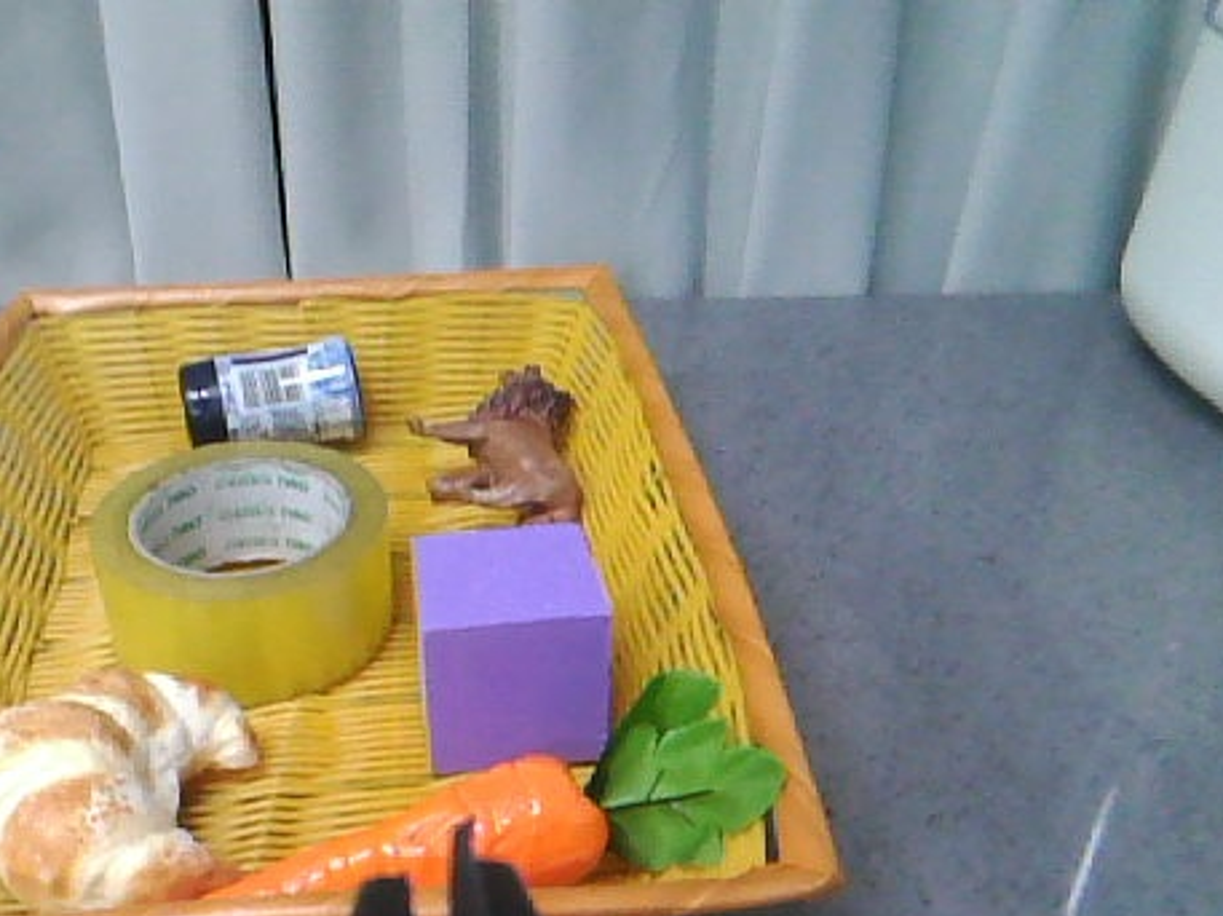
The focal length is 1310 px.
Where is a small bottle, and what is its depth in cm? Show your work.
Position in the image: (271, 392)
Edges: (187, 415), (359, 387)
Size in pixels = √((359 - 187)² + (415 - 387)²) = 174 px
Actual size ≈ 7.7 cm
Depth = focal length · actual size / size in pixels = 1310 · 7.7 / 174 = 58.0 cm
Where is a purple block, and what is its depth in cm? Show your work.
Position in the image: (512, 644)
Edges: (421, 655), (610, 638)
Size in pixels = √((610 - 421)² + (655 - 638)²) = 190 px
Actual size ≈ 6.0 cm
Depth = focal length · actual size / size in pixels = 1310 · 6.0 / 190 = 41.4 cm
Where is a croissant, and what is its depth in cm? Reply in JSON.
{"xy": [100, 780], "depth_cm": 37.5}
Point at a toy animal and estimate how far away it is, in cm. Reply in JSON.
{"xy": [499, 448], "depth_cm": 56.3}
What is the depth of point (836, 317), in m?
0.751
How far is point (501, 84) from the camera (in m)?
0.713
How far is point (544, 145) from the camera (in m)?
0.719
